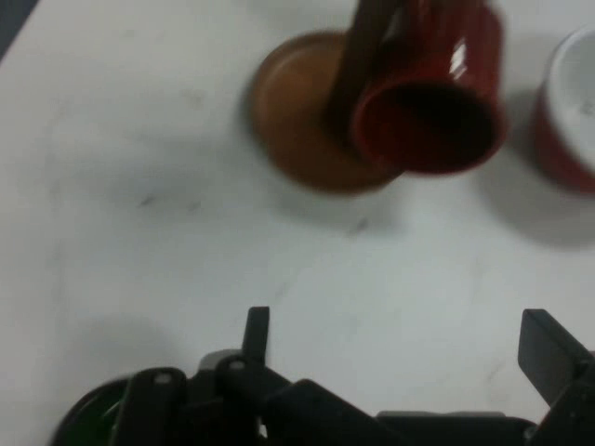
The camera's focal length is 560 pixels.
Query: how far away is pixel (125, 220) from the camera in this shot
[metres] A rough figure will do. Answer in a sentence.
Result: Relative to the camera, pixel (125, 220) sits at a depth of 0.42 metres.
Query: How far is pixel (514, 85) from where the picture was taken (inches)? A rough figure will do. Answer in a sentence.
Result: The range from the camera to pixel (514, 85) is 20 inches.
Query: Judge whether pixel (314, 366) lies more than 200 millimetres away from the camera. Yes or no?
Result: Yes.
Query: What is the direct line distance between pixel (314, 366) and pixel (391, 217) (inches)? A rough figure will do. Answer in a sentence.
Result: A string stretched from pixel (314, 366) to pixel (391, 217) would measure 5 inches.
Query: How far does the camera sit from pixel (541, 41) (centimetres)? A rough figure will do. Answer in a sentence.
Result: The range from the camera to pixel (541, 41) is 53 centimetres.
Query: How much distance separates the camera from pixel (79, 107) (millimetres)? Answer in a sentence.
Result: The depth of pixel (79, 107) is 452 millimetres.
